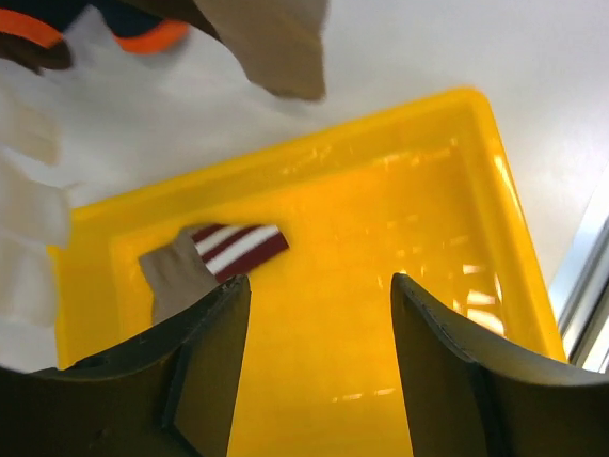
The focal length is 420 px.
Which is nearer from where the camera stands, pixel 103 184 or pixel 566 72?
pixel 566 72

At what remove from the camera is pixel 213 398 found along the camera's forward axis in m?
0.10

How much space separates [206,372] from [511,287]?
0.794ft

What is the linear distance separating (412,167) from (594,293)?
0.516 ft

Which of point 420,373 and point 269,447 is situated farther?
point 269,447

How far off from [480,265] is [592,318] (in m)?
0.08

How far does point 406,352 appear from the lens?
0.12 metres

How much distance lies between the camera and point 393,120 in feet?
0.98

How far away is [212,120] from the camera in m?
0.38

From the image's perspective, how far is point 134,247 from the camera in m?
0.39

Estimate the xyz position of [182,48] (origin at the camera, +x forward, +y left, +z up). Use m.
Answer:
(0.397, 0.115, 0.170)

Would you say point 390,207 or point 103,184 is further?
point 103,184

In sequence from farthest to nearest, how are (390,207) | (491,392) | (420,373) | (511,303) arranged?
1. (390,207)
2. (511,303)
3. (420,373)
4. (491,392)

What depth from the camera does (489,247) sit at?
0.996 feet

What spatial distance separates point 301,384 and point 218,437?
242mm

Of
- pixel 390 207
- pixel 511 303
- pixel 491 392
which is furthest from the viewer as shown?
pixel 390 207

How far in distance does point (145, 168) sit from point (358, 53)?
221 millimetres

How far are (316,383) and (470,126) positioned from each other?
0.23 meters

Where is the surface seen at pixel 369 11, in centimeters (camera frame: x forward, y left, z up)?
(35.0, -5.5, 18.3)

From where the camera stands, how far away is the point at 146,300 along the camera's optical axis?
0.39m

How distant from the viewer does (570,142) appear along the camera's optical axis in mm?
298

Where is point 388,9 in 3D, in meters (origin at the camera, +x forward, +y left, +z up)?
(0.345, -0.070, 0.183)

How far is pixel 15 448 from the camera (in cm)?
4.3
